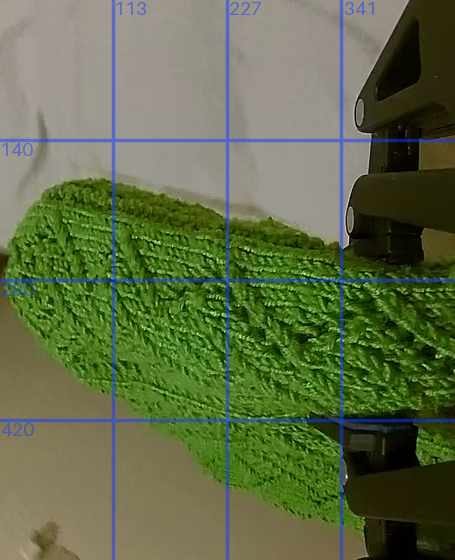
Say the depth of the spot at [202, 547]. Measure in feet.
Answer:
4.2 feet
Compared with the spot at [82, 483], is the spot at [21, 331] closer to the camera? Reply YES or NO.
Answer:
NO
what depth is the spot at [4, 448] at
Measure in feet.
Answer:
4.7 feet
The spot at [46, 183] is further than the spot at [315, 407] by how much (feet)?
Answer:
1.9 feet
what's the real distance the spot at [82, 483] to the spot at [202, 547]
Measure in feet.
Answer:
1.4 feet
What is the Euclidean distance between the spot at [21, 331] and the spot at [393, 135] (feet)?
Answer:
6.0 feet
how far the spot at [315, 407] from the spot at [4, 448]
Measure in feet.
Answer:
5.3 feet
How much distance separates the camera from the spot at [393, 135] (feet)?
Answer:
0.3 feet
